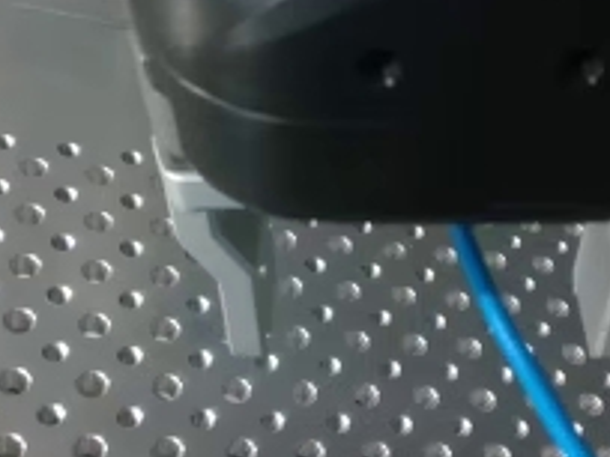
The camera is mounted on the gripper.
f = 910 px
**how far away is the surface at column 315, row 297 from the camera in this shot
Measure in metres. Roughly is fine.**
0.29 m.

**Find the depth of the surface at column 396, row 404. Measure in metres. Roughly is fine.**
0.27 m.

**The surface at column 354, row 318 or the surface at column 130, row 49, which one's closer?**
The surface at column 354, row 318.

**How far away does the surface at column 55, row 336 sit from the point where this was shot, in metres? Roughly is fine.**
0.26 m.

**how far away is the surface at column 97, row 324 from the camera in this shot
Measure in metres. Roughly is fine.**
0.27 m.

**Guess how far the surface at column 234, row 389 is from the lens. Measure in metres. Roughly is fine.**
0.27 m.

